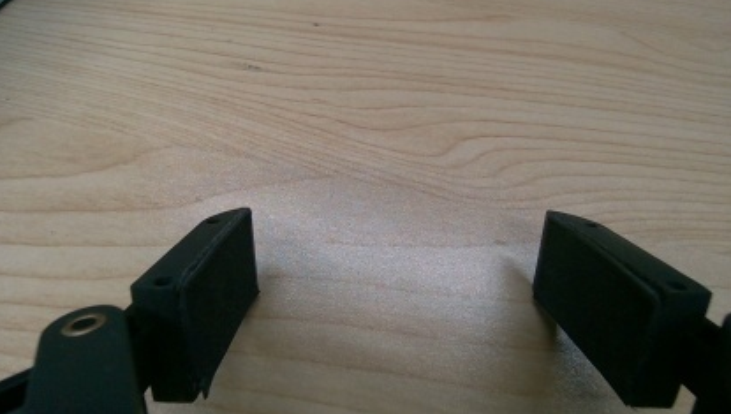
the point at (295,13) depth from viewpoint = 16.1 centimeters
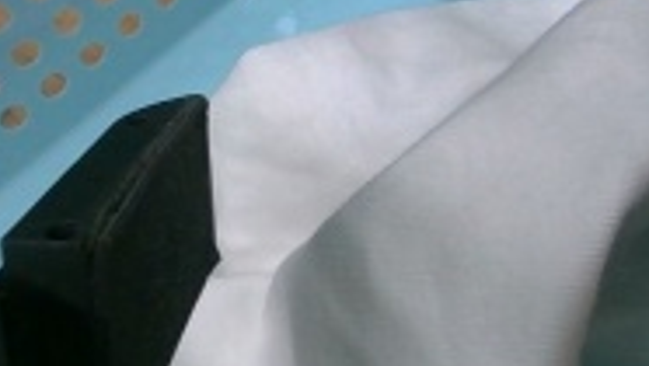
the point at (19,109) depth from viewpoint = 23.6 centimeters
